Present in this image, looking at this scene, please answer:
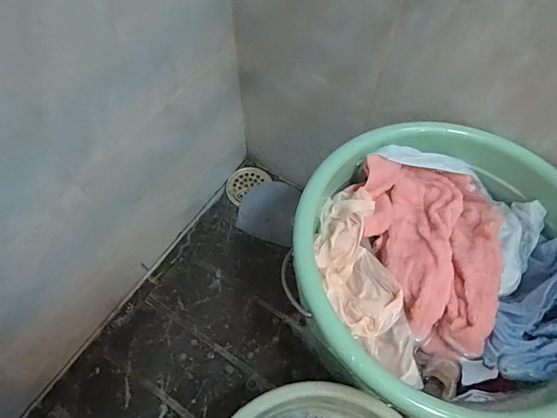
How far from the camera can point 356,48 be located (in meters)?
0.477

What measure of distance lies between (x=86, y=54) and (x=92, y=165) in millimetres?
130

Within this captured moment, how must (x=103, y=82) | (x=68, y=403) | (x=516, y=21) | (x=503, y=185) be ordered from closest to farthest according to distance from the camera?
(x=516, y=21)
(x=103, y=82)
(x=503, y=185)
(x=68, y=403)

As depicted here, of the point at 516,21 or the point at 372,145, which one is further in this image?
the point at 372,145

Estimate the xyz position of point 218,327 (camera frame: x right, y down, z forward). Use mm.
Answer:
(-100, 197, 629)

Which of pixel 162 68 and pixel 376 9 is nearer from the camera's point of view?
pixel 376 9

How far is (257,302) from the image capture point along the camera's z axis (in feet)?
2.136

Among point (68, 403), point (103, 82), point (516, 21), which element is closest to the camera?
point (516, 21)

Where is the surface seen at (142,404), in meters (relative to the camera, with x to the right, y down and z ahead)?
(-0.204, 0.294, 0.567)

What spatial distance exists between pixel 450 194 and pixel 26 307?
53.6 centimetres

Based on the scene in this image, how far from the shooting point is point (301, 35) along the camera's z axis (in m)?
0.511

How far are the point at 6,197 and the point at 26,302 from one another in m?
0.158

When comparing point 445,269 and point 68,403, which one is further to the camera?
point 68,403

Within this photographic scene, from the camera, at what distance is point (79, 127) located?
0.416m

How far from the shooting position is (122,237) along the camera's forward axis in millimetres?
566

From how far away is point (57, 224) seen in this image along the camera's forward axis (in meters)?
0.449

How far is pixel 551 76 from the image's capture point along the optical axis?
0.375m

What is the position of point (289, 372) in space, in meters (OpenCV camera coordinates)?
(0.018, 0.257, 0.595)

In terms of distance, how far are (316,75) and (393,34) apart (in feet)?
0.441

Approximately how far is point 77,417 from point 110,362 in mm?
82

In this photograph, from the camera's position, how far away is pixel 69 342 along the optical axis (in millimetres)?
587

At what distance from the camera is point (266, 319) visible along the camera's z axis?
63.5 centimetres

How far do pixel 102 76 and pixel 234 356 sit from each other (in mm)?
444
